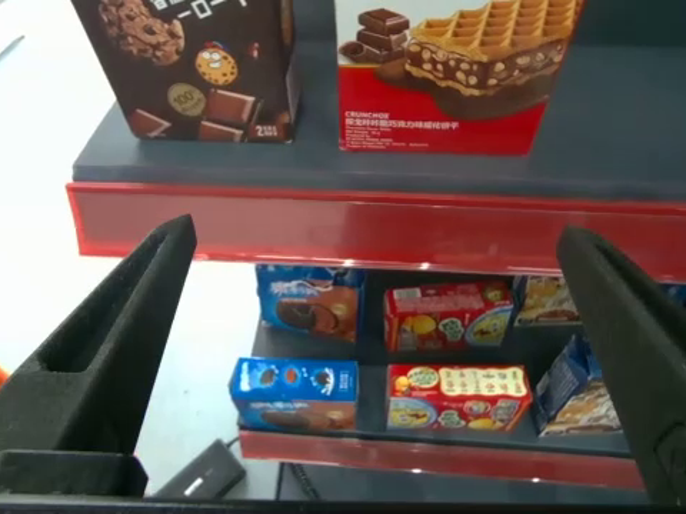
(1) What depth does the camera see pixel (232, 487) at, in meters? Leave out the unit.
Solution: 1.00
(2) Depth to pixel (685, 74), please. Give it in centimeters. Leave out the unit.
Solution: 29
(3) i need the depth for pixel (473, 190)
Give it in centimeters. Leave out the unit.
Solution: 24
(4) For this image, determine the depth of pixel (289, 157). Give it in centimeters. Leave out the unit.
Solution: 25
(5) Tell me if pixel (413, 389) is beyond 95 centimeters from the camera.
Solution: No.
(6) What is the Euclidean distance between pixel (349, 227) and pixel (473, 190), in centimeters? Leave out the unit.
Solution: 7
